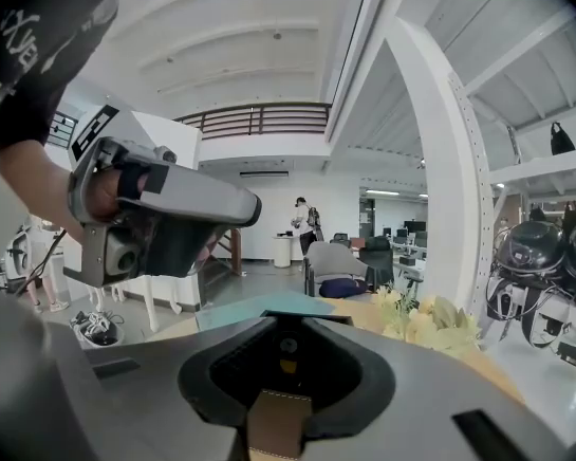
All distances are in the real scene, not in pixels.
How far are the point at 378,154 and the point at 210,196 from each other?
382.4cm

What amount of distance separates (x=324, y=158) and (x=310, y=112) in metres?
1.128

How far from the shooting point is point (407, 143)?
8.012 feet

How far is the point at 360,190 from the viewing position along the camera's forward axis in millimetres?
4618

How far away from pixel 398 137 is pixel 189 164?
3.288m

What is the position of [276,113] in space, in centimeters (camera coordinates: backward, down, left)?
(-309.5, -254.6, 25.1)

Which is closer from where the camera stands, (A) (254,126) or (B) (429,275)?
(B) (429,275)

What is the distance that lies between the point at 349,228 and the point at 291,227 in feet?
5.129

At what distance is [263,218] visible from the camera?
13.852 ft

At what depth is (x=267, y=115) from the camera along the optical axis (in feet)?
10.188

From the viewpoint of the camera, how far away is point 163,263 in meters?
0.125

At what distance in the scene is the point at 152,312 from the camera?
114.0 cm

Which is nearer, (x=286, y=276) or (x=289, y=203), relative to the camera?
(x=286, y=276)

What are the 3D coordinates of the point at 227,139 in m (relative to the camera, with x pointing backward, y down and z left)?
(-3.092, -1.969, 1.277)

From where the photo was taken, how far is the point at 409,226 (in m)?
4.904

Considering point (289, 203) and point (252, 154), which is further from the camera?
point (289, 203)

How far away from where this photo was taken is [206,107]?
493.6cm
